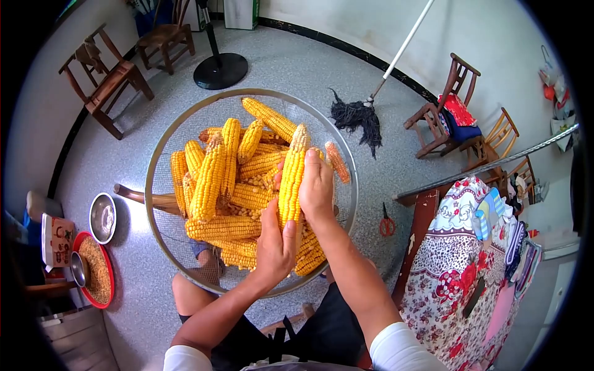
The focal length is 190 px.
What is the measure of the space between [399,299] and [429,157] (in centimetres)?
99.6

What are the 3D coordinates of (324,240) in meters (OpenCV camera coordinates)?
(0.049, 0.090, 0.313)

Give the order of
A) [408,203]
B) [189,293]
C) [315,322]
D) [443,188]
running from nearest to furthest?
[189,293] → [315,322] → [443,188] → [408,203]

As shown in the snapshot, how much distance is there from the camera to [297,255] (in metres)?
0.41

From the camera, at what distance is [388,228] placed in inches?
36.28

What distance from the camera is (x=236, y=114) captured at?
930mm

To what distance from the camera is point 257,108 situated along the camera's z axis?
464mm

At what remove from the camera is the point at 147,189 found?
342 mm

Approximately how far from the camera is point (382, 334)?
8.70 inches

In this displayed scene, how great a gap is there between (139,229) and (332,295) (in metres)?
0.93

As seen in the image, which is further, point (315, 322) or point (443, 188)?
point (443, 188)

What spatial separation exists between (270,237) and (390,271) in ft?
2.88

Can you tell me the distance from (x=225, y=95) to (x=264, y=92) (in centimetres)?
10.7

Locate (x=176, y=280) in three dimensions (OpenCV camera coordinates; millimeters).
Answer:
(-250, 196, 307)

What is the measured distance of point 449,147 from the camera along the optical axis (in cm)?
104.1

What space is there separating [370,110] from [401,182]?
18.24 inches

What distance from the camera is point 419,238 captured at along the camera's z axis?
665 mm

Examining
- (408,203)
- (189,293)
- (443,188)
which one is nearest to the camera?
(189,293)

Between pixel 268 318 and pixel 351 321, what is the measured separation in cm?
55.0

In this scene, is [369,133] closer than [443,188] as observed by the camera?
No

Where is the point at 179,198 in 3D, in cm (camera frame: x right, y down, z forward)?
(-28.2, 2.7, 40.2)

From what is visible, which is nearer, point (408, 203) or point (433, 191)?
point (433, 191)

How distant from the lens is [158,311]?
608mm
